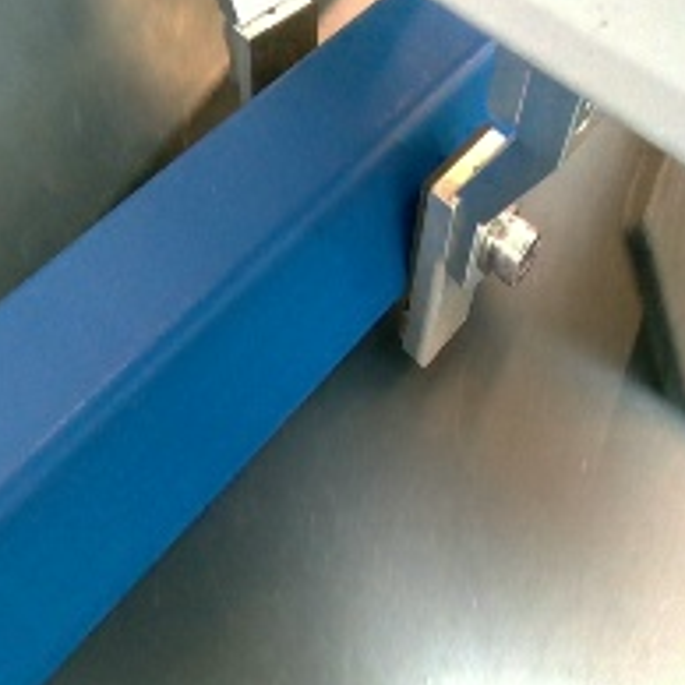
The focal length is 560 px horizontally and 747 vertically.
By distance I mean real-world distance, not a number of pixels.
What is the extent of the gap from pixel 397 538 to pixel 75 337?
7.6 centimetres

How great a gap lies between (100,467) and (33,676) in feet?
0.123

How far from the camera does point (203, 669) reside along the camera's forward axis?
0.114m

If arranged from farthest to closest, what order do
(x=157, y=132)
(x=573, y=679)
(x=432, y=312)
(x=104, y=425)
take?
1. (x=157, y=132)
2. (x=432, y=312)
3. (x=573, y=679)
4. (x=104, y=425)

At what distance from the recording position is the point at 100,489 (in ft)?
0.328

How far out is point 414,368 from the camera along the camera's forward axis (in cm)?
14.7

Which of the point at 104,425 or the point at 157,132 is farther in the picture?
the point at 157,132

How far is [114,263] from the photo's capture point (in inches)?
4.21

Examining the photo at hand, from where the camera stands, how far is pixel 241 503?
5.09 inches

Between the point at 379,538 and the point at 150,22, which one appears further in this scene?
the point at 150,22

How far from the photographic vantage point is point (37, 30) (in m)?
0.142

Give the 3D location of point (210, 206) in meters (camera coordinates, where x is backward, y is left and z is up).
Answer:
(-0.114, 0.028, 0.021)

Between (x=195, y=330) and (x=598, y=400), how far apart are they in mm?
104

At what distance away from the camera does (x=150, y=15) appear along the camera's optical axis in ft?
0.531

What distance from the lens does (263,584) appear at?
12.2 cm

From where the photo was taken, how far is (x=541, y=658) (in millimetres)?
118

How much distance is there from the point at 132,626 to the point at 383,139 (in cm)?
9.7

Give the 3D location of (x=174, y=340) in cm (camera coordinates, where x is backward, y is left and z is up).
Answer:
(-10.1, 3.1, 0.0)

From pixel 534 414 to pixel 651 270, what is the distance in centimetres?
3.7

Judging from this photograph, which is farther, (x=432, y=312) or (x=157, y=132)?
(x=157, y=132)

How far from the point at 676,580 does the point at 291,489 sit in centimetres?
8.9

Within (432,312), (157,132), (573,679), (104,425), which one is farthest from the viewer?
(157,132)

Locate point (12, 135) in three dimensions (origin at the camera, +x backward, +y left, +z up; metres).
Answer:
(-0.137, 0.084, 0.040)
